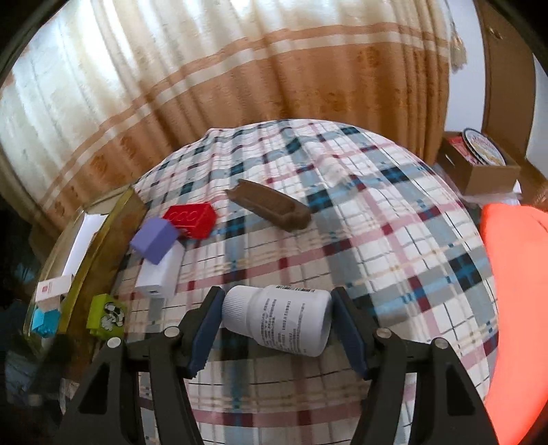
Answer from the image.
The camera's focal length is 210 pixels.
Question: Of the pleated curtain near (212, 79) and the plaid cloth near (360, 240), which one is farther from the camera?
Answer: pleated curtain

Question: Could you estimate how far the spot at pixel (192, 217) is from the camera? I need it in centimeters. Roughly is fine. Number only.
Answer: 20

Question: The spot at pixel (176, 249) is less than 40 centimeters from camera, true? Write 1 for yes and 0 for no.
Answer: 1

